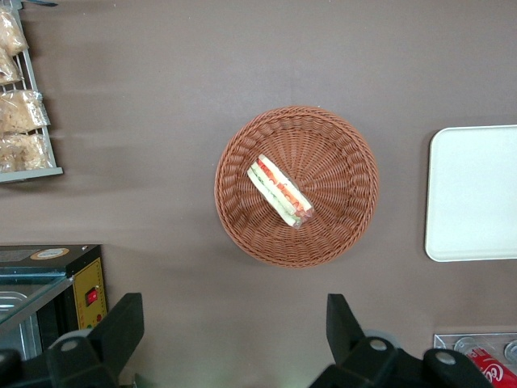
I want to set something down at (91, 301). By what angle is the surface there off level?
90 deg

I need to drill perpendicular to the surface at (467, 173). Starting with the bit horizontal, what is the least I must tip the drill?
90 deg

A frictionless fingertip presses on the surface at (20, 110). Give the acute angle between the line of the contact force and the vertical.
8 deg

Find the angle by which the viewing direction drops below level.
81 deg

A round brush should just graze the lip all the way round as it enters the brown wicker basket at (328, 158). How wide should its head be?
10.8 inches

